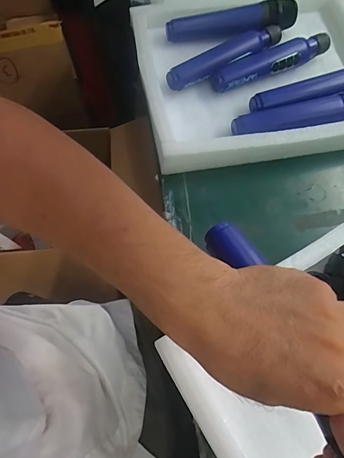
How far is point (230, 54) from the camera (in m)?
0.487
